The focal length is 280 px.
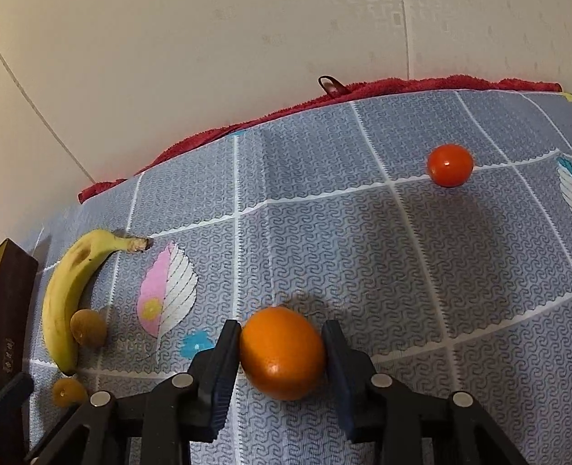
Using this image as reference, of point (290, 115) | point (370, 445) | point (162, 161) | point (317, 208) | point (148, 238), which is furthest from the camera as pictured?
point (162, 161)

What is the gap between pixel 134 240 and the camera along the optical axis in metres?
0.188

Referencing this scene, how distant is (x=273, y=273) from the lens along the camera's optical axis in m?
0.151

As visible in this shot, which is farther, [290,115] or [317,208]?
[290,115]

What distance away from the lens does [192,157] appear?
240 mm

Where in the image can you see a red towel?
[378, 87]

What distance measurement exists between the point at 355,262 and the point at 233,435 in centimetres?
10.8

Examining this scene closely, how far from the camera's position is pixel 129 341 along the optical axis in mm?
149

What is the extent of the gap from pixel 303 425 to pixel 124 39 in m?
0.314

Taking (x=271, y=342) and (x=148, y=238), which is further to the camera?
(x=148, y=238)

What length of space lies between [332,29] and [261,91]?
9.3cm

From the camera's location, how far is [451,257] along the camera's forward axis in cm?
13.1

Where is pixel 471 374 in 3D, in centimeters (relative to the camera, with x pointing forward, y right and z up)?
(9.4, 8.5, -6.3)

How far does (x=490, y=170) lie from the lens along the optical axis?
0.510 feet

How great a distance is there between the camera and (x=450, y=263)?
129 mm

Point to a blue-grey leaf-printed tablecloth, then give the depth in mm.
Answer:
[378, 253], 144 mm

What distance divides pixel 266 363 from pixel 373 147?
0.165 metres

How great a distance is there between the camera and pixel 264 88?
24.4cm

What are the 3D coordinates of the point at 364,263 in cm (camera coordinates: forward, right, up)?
(14.3, 4.2, -1.6)
